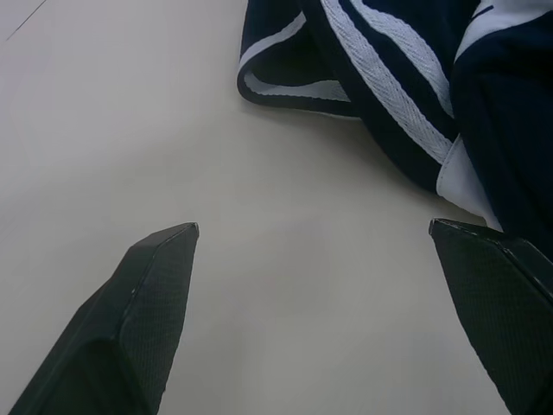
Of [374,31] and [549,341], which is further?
[374,31]

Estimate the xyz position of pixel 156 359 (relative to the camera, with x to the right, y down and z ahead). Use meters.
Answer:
(-0.024, 0.030, 0.068)

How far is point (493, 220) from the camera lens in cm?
14.1

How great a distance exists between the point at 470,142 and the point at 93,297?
0.481 feet

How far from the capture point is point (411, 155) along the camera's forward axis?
15.8 centimetres

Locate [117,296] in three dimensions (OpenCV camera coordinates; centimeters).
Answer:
(-2.9, 1.6, 6.2)

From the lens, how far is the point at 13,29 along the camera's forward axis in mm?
259

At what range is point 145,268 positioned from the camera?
2.65 inches

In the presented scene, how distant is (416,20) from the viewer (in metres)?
0.16

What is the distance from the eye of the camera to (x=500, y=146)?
0.440ft

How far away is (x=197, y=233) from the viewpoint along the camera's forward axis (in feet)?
0.34

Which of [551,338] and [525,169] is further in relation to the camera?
[525,169]

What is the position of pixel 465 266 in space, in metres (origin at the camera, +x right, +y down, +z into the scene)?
(0.046, 0.014, 0.082)

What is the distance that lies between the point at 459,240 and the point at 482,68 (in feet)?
0.31

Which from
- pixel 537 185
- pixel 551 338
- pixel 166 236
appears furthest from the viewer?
pixel 537 185

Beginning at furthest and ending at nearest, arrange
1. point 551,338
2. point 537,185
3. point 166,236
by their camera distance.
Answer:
point 537,185
point 166,236
point 551,338

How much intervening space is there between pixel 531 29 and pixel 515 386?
137 mm

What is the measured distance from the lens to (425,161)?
15.6 cm

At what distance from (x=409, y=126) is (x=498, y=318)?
10.3cm

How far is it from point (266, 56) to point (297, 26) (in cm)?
2.3

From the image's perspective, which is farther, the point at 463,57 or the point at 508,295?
the point at 463,57

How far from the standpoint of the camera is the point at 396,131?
157 millimetres

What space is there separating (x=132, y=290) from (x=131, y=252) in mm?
13
